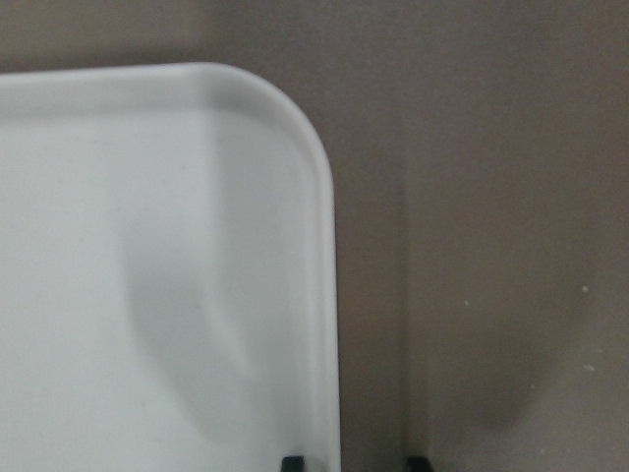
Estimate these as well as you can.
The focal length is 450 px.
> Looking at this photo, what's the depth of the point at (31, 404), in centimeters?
15.3 centimeters
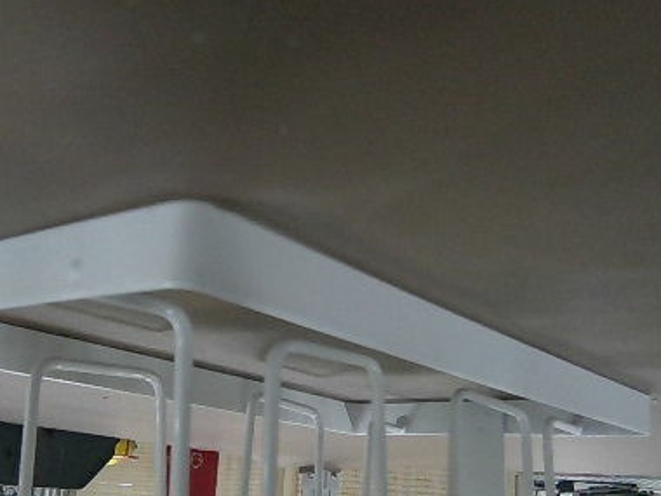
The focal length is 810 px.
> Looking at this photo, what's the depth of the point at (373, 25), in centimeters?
8.1 centimeters
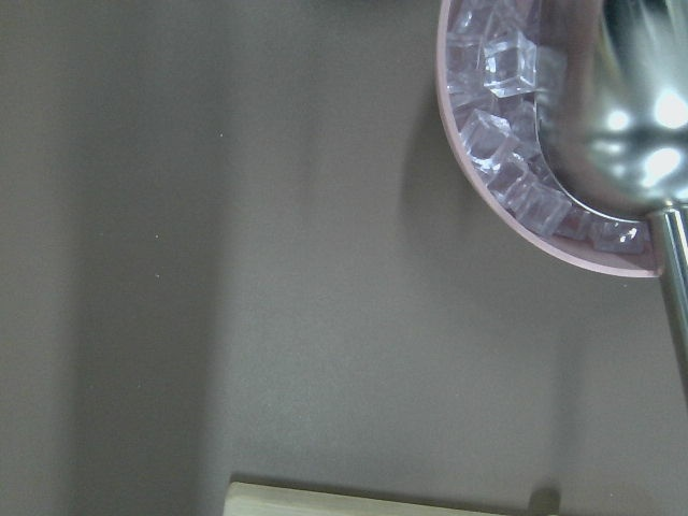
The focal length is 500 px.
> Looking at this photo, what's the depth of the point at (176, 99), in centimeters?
30.3 centimeters
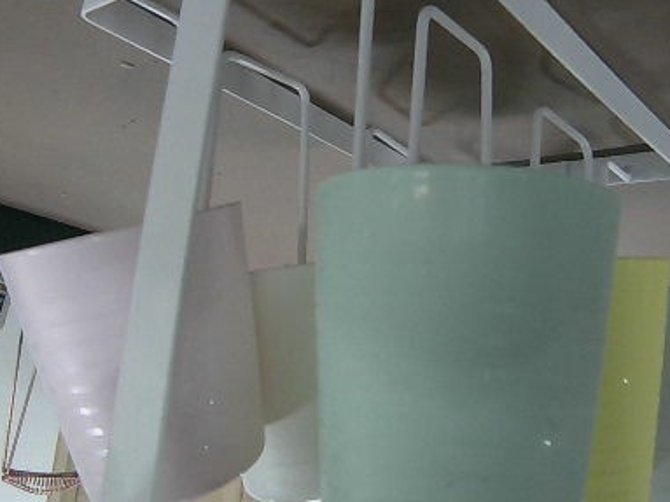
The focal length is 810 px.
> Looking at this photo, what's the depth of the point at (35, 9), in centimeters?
29.5 centimeters
